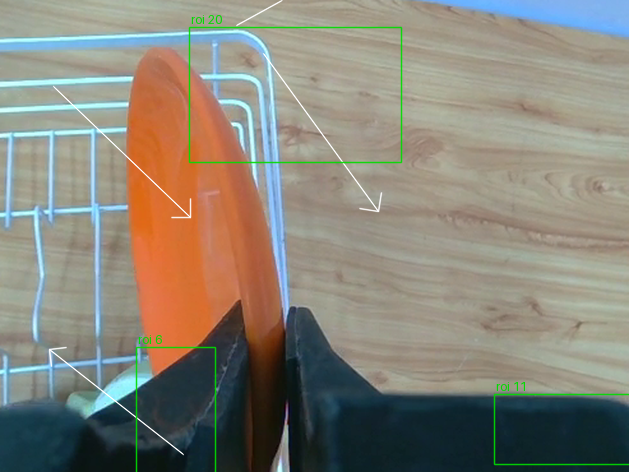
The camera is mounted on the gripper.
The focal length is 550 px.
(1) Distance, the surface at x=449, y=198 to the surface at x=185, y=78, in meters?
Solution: 0.347
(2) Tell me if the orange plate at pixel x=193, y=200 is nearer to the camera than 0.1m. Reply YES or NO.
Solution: NO.
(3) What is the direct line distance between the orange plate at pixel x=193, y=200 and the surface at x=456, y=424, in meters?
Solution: 0.165
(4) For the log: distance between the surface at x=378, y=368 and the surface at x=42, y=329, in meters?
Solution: 0.251
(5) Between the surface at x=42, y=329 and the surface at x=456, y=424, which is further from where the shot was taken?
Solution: surface at x=42, y=329
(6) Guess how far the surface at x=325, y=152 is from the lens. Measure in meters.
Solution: 0.454
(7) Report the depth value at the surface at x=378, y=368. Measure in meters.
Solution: 0.419
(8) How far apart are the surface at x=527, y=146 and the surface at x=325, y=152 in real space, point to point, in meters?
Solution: 0.178
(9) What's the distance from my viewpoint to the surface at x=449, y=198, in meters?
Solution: 0.461
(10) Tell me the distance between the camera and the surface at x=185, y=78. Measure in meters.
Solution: 0.146
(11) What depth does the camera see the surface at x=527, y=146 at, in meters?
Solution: 0.483
